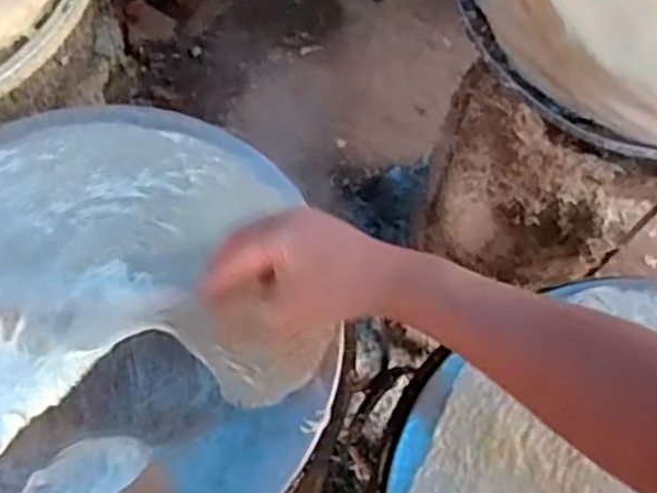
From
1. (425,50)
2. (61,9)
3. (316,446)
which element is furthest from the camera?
(425,50)

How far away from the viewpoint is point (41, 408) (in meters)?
0.496

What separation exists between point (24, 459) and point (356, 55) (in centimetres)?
134.1

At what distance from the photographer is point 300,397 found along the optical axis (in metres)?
0.512

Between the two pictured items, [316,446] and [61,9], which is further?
[61,9]

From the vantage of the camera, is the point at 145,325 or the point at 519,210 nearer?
the point at 145,325

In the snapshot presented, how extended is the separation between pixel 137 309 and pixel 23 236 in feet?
0.361

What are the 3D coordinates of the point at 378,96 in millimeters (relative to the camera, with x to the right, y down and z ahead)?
(103, -323, 1667)

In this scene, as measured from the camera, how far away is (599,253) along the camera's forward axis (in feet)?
2.980

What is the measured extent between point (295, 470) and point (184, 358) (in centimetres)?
11.0

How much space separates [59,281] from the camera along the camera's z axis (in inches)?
21.01

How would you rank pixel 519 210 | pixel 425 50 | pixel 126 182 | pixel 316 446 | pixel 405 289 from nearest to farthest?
1. pixel 405 289
2. pixel 316 446
3. pixel 126 182
4. pixel 519 210
5. pixel 425 50

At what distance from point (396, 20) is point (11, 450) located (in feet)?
4.854

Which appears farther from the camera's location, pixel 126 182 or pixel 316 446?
pixel 126 182

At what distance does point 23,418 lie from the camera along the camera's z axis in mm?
488

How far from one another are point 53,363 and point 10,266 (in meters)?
0.088

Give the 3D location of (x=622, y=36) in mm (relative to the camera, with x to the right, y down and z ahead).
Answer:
(222, -158, 604)

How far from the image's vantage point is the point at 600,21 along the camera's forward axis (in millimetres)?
607

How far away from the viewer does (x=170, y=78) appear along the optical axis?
5.479ft

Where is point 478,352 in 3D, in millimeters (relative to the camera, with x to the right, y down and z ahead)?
(83, 61, 427)

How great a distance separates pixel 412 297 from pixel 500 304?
0.052m

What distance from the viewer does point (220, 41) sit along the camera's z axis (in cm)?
171.5

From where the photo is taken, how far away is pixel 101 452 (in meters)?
0.413
